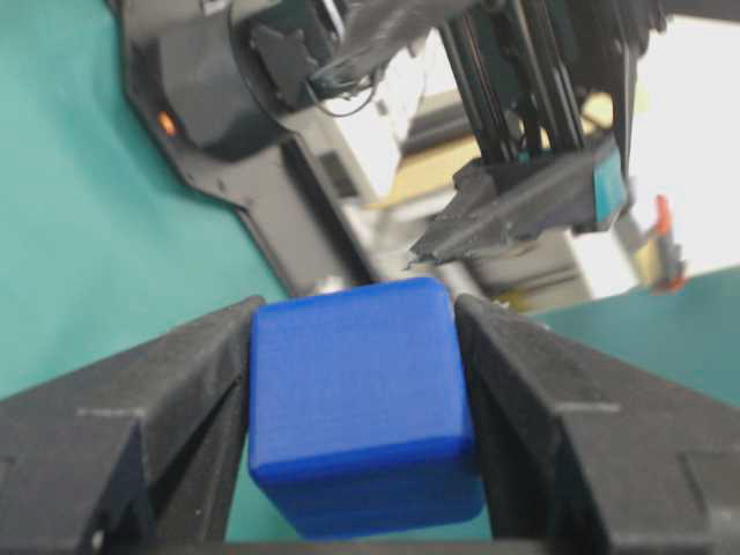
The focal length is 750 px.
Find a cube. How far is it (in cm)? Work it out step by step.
Location: (357, 405)
Edges: (248, 430), (466, 395)
Size in pixels = √((466 - 248)² + (430 - 395)²) = 221 px
Real size ≈ 3.6 cm
Distance from the camera = focal length · real size / size in pixels = 750 · 3.6 / 221 = 12.2 cm
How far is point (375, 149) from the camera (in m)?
0.978
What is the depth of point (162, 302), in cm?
55.3
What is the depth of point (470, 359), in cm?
14.1
